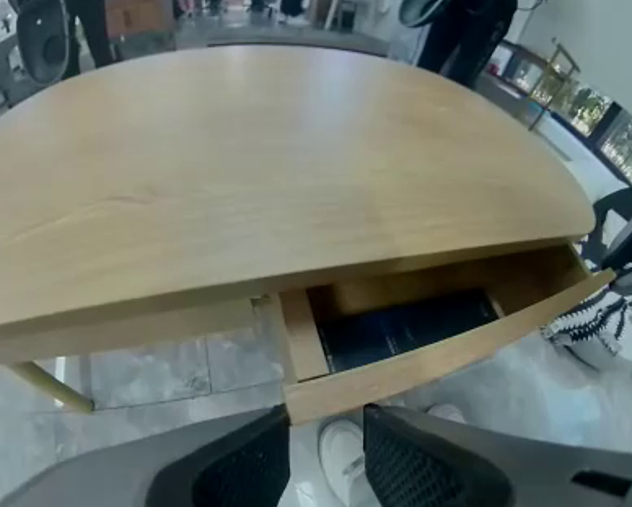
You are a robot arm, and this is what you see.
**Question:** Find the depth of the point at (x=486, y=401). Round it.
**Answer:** 0.47 meters

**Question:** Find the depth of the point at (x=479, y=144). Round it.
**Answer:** 0.22 meters

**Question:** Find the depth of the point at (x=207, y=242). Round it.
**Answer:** 0.10 meters

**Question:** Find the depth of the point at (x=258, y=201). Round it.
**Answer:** 0.12 meters

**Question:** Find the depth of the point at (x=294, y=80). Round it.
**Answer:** 0.25 meters

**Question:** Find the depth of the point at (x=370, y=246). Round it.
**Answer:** 0.11 meters

